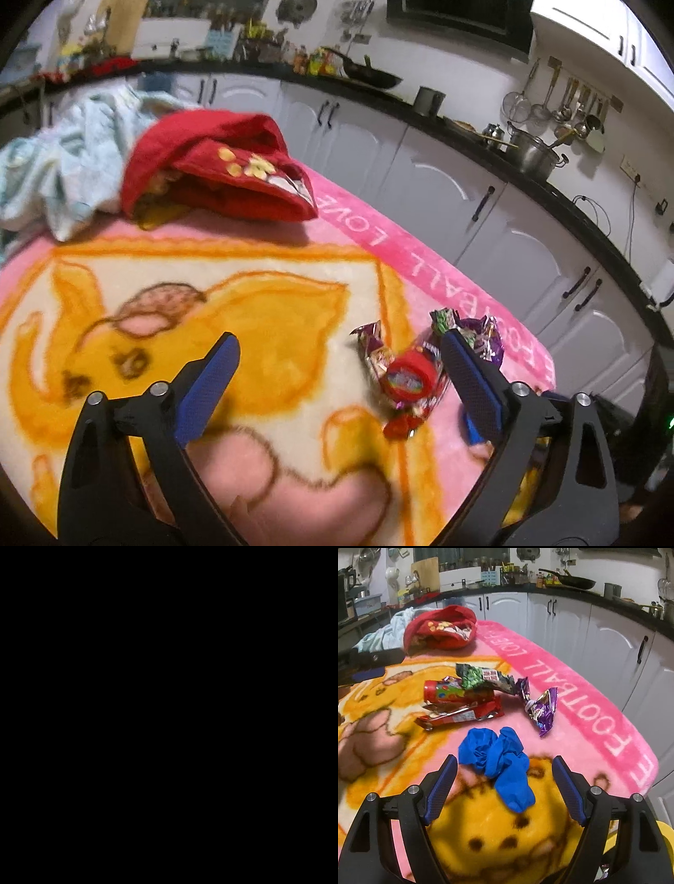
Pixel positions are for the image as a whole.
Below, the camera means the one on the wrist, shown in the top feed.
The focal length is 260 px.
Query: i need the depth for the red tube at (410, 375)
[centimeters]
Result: approximately 14.9 cm
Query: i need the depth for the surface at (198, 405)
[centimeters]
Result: approximately 7.2 cm
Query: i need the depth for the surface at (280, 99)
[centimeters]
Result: approximately 117.8 cm
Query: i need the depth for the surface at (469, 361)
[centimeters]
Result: approximately 8.8 cm
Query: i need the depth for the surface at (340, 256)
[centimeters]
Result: approximately 29.5 cm
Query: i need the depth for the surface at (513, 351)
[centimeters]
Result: approximately 26.5 cm
